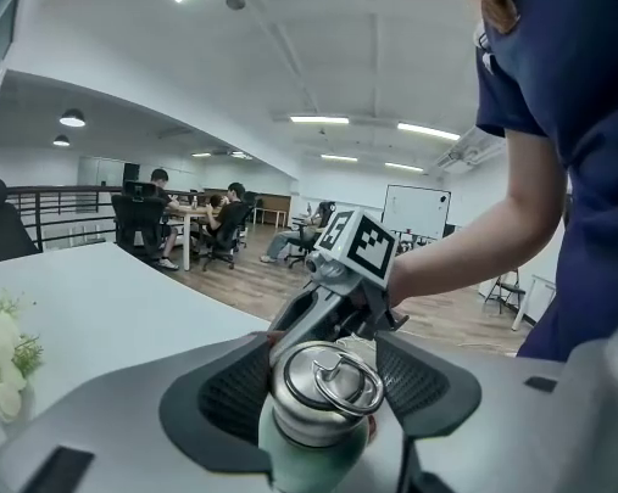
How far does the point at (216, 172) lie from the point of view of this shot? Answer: 513.8 cm
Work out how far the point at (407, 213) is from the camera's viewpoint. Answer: 306.7 cm
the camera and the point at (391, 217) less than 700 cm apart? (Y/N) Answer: Y
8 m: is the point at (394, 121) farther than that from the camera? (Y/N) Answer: N
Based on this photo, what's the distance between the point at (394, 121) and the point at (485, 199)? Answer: 297.7 cm
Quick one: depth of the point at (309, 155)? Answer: 531.2 cm
